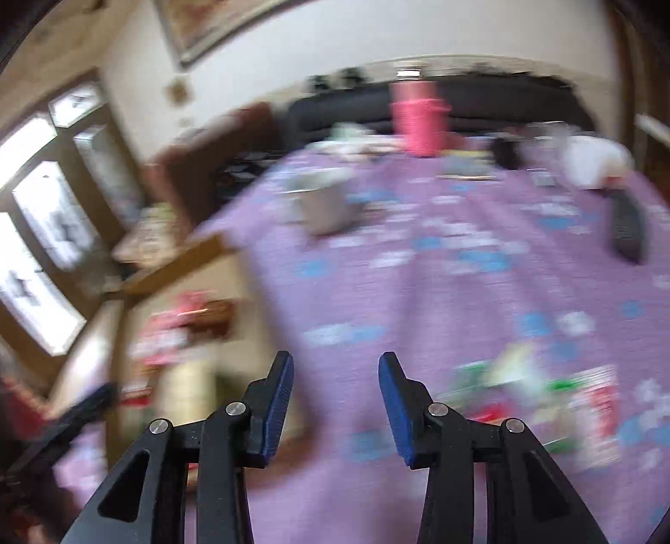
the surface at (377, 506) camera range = 11 centimetres.
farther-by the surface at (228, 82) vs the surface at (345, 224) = 123 centimetres.
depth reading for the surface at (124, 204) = 230 centimetres.
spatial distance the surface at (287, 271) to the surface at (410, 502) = 24 centimetres.
